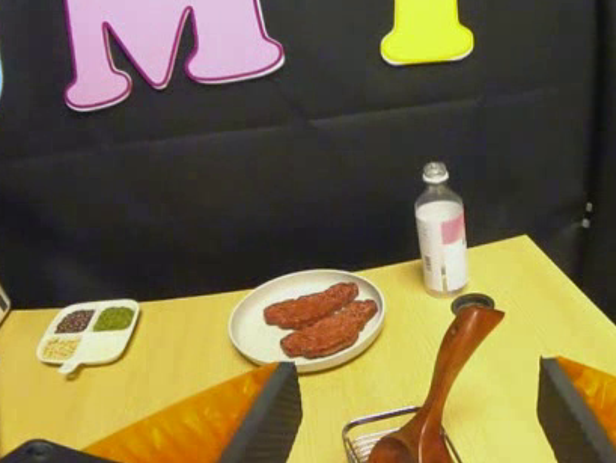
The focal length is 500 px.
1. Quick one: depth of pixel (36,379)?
~58.0 cm
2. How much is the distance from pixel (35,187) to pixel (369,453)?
~69.5 cm
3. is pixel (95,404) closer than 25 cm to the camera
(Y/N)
N
